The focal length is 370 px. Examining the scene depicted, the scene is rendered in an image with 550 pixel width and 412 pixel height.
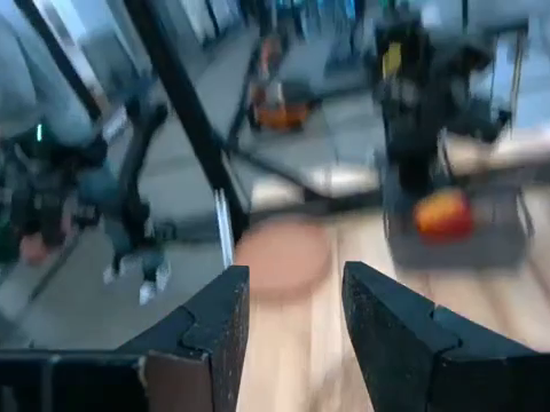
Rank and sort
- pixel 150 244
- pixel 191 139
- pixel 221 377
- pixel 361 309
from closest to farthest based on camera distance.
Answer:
1. pixel 221 377
2. pixel 361 309
3. pixel 191 139
4. pixel 150 244

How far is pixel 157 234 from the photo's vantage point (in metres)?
0.853

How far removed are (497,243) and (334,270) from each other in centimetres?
25.1

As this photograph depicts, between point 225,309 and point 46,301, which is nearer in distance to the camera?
point 225,309

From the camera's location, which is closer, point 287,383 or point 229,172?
point 287,383

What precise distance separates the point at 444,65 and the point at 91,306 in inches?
83.53

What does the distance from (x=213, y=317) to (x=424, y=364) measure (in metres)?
0.038

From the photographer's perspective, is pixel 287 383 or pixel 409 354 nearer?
pixel 409 354

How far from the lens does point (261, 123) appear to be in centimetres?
314.4

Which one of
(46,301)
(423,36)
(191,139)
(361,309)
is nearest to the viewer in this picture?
(361,309)

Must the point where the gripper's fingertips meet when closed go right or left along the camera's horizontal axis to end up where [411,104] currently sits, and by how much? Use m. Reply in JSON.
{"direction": "right", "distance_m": 0.160}

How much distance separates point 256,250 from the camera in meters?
0.748

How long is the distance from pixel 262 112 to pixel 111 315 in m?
1.927

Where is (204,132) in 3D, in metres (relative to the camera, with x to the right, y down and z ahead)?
(-0.122, -0.128, 0.643)

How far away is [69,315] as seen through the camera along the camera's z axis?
2.012 m

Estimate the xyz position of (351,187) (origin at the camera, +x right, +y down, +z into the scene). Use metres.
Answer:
(0.164, -0.041, 0.813)

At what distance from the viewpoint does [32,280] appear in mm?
2371

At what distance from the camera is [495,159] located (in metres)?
0.735

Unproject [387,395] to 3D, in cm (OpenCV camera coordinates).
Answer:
(2.4, 4.1, 7.9)

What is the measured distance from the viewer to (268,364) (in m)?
0.543

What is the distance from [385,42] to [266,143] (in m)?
2.470

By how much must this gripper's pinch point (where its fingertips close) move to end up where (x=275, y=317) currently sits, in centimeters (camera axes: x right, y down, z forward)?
(-0.7, 16.3, 49.7)

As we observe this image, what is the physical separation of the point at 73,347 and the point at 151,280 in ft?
1.596

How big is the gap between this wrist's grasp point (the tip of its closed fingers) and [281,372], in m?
0.471

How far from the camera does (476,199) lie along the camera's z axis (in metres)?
0.638

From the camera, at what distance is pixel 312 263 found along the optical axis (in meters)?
0.677

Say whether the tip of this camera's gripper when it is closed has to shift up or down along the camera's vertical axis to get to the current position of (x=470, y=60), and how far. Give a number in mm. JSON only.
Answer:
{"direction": "up", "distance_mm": 191}
